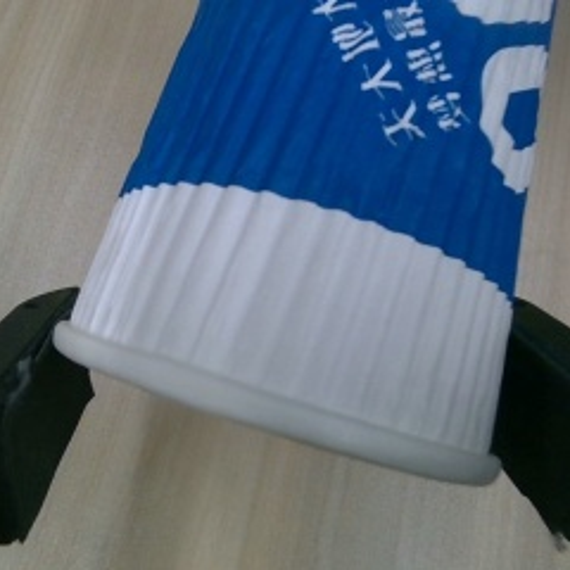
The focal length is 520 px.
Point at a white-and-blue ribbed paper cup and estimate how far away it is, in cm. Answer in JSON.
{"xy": [298, 298], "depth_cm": 5.1}
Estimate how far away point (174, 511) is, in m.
0.15
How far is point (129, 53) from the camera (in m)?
0.18
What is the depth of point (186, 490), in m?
0.15
